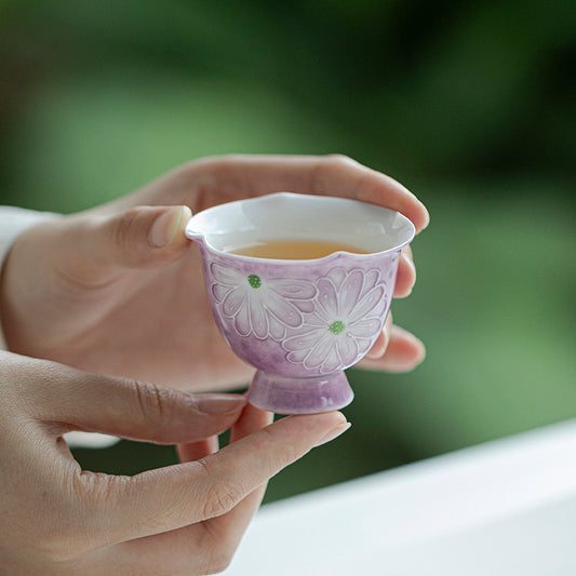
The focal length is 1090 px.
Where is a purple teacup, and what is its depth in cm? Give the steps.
Position in the image: (300, 292)
Edges: (298, 195), (303, 413)
Apparent size = sqrt((303 - 298)^2 + (413 - 195)^2) = 218 px
Real size: about 6.9 cm
Depth = focal length * real size / apparent size = 1090 * 6.9 / 218 = 34.5 cm
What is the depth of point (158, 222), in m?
0.37
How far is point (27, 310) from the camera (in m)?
0.46
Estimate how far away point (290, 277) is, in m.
0.33
